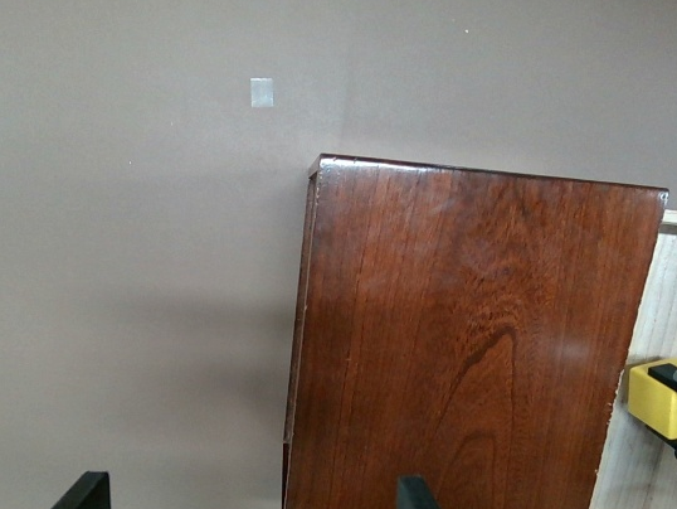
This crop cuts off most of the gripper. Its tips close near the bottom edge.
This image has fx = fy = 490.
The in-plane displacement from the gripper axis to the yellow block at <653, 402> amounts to 34.1 centimetres right and 4.9 centimetres down.
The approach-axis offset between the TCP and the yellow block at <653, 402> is 26.7 centimetres.
